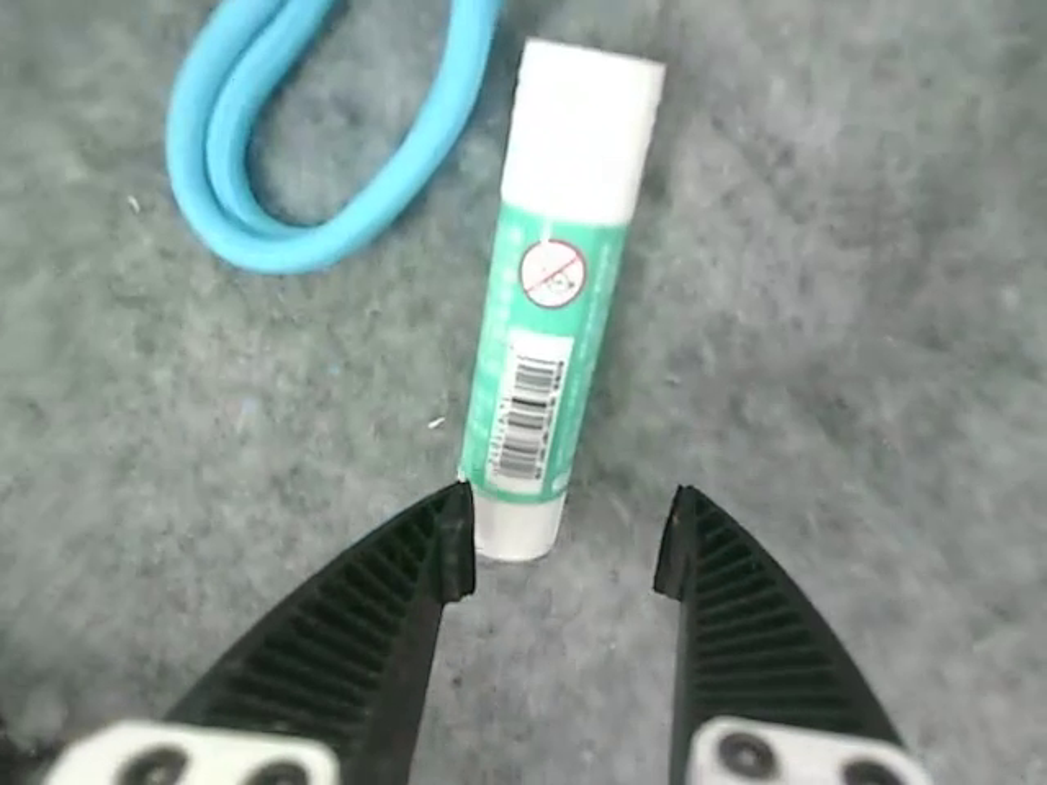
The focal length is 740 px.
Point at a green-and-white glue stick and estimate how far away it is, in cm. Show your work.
Pixel: (557, 278)
Opposite edges: (498, 558), (596, 50)
Size in pixels = sqrt((596 - 498)^2 + (558 - 50)^2) = 517 px
Physical size: about 8.4 cm
Depth = focal length * physical size / size in pixels = 740 * 8.4 / 517 = 12.0 cm
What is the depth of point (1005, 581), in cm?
15.2
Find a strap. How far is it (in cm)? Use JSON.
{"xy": [311, 249], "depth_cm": 12.1}
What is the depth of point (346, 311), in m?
0.13
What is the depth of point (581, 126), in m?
0.10
